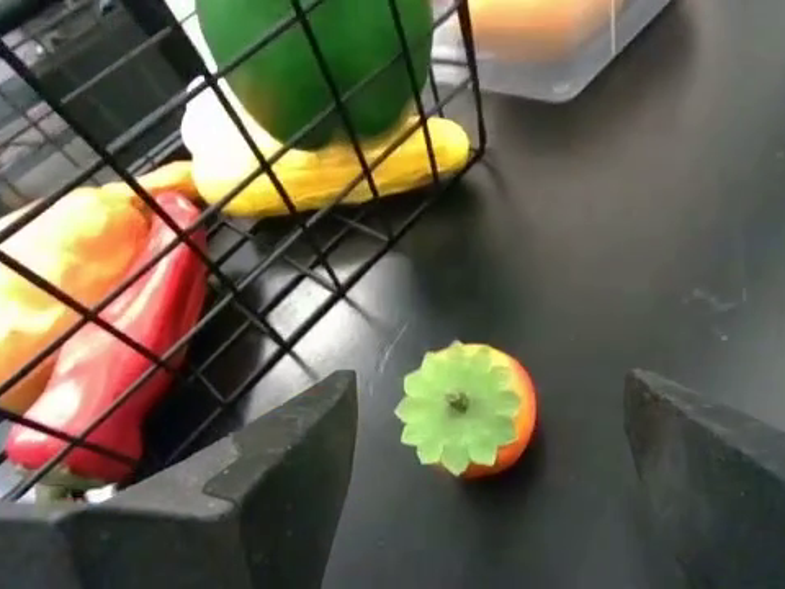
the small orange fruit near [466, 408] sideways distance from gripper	Left: 0.5 cm
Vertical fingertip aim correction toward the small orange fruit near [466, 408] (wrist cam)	Down
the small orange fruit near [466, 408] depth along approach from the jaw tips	1.2 cm
